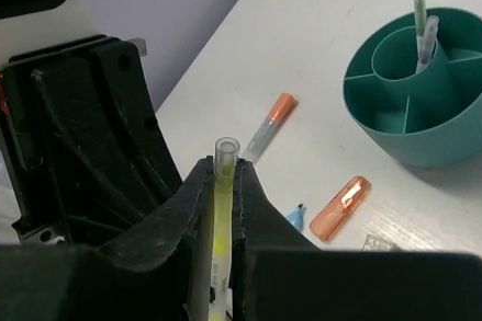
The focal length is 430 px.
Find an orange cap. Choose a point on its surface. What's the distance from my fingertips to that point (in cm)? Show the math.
Where the fingertips would meet: at (225, 171), depth ~ 14.9 cm
Orange cap: at (288, 102), depth ~ 61.8 cm
Ahead = object depth - fingertip depth = 61.8 - 14.9 = 46.9 cm
Right of the fingertips ~ 7.1 cm
Down from the fingertips ~ -3.9 cm
Total distance = sqrt(ahead**2 + right**2 + down**2) = sqrt(46.9**2 + 7.1**2 + (-3.9)**2) = 47.6 cm
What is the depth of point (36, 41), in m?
0.190
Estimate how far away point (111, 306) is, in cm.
4.2
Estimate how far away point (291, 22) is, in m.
0.731
